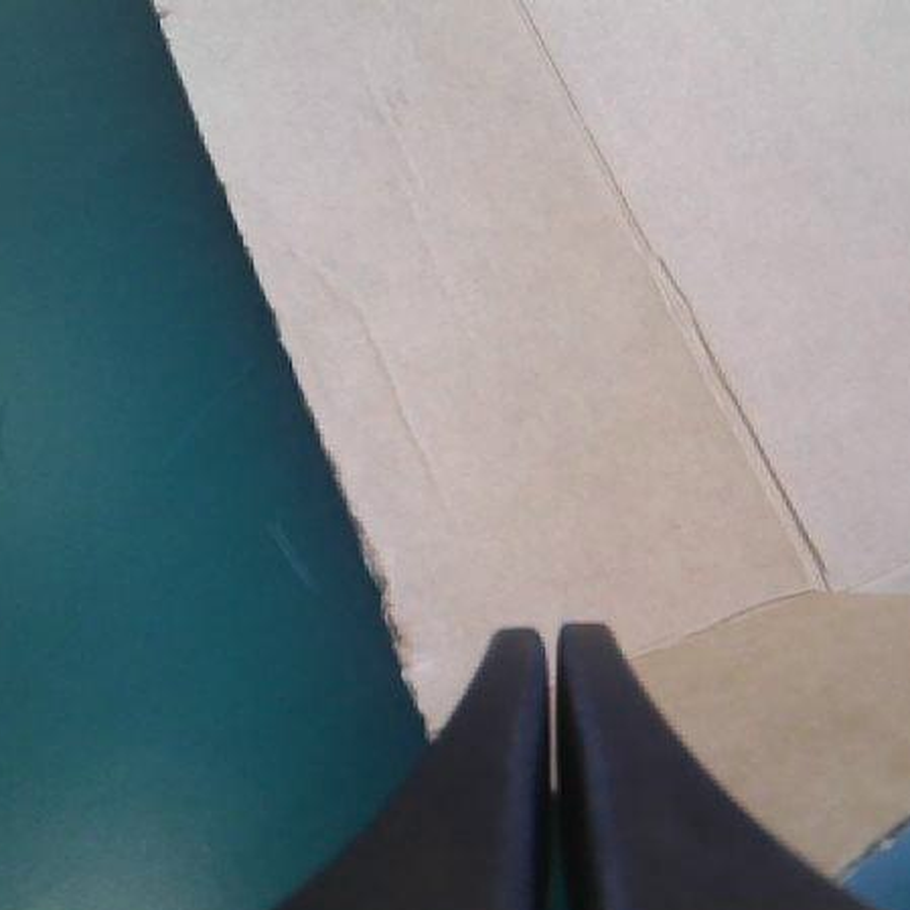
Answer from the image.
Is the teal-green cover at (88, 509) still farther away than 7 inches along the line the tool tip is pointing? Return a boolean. False
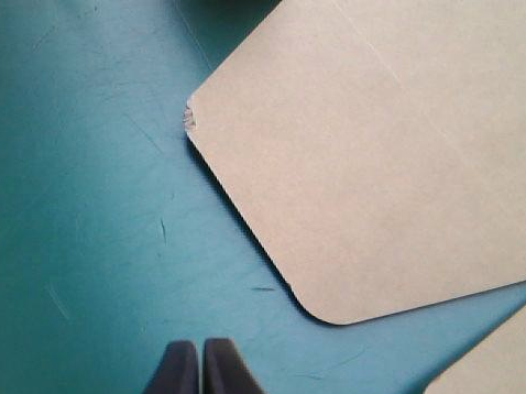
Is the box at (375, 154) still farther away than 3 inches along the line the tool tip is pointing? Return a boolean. True
